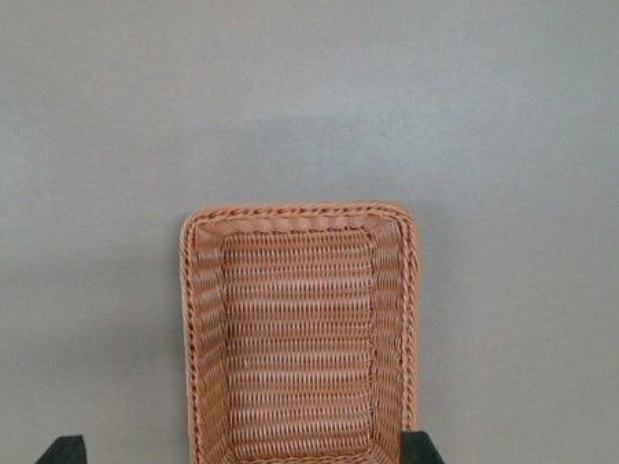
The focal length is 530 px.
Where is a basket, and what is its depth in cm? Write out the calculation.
Pixel: (298, 291)
Opposite edges: (187, 361), (415, 354)
Size in the image = √((415 - 187)² + (361 - 354)²) = 228 px
True size ≈ 24.0 cm
Distance = focal length × true size / size in the image = 530 × 24.0 / 228 = 55.8 cm
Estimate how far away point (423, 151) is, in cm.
58.1
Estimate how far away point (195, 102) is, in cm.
58.0
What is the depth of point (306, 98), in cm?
57.7
